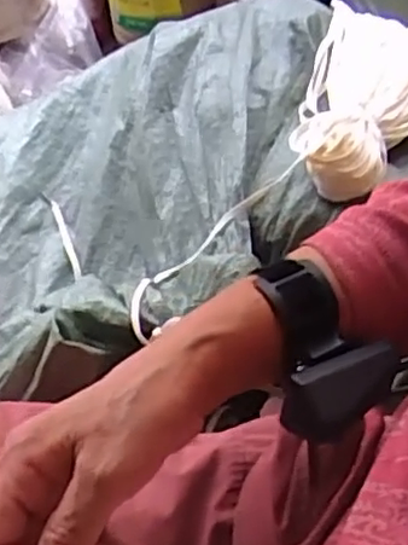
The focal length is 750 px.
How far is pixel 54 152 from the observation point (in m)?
1.137

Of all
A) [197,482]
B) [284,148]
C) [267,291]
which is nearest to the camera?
[267,291]

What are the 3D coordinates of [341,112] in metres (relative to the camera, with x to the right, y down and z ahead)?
(0.154, -0.179, 0.831)

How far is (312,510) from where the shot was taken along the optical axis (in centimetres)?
40.1

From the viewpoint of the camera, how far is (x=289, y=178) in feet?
2.670

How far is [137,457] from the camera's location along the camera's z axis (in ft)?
1.068

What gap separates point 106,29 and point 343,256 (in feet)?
4.328

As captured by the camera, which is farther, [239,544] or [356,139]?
[356,139]

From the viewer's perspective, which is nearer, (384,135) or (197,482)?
(197,482)

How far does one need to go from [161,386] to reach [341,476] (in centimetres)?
13.5

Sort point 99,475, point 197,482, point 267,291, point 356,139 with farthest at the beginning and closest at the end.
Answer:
1. point 356,139
2. point 197,482
3. point 267,291
4. point 99,475

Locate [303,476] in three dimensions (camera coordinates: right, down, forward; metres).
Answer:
(0.056, 0.114, 0.413)

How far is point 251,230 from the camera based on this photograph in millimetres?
820

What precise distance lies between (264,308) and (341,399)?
6.0cm

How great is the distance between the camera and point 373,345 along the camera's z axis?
0.394 metres

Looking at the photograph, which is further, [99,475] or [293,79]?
[293,79]

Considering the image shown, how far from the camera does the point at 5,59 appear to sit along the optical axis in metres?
1.463

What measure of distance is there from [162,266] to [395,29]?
1.416ft

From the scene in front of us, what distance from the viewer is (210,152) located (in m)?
0.893

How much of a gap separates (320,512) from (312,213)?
463 millimetres

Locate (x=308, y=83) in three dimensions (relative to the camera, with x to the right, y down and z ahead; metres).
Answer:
(0.130, -0.234, 0.927)

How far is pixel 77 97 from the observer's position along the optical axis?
116.2cm

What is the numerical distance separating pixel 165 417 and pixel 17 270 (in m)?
0.767
